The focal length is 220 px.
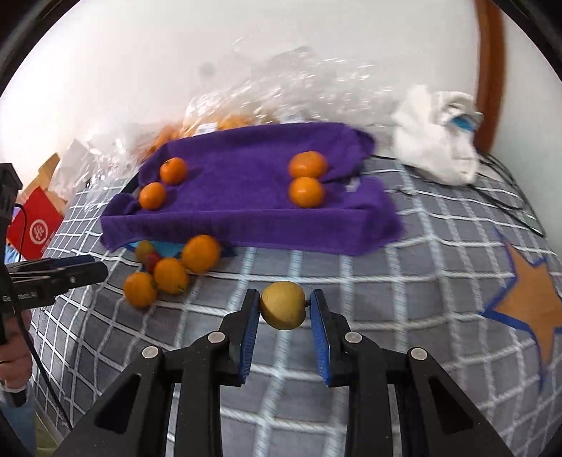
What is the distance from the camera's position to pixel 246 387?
0.380ft

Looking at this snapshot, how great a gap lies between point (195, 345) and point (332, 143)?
297mm

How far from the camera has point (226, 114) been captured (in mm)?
408

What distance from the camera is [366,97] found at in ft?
1.115

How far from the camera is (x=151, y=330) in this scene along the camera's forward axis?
0.151 metres

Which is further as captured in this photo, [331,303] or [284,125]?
[284,125]

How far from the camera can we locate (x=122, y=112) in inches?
17.75

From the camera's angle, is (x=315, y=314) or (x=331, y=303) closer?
(x=315, y=314)

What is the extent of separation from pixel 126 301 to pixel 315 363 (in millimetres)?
187

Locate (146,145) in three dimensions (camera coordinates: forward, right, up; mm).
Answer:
(377, -282, 178)

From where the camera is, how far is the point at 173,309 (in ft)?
0.541

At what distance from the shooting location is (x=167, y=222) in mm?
203

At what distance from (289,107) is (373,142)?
0.548 feet

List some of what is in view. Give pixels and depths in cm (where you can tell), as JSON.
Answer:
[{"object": "white cloth", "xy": [437, 140], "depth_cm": 20.1}, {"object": "purple towel-lined tray", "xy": [245, 226], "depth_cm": 19.0}, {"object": "dark red fruit", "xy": [152, 259], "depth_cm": 18.9}, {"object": "red box", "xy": [36, 226]}, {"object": "grey checked blanket", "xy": [405, 300], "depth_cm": 14.2}, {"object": "small yellow fruit", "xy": [283, 305], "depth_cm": 10.0}]

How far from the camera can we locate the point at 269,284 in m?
0.174

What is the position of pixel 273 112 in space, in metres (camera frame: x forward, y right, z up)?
(0.358, -0.014, 0.210)

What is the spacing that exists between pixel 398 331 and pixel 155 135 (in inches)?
20.63

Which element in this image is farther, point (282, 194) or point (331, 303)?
point (282, 194)
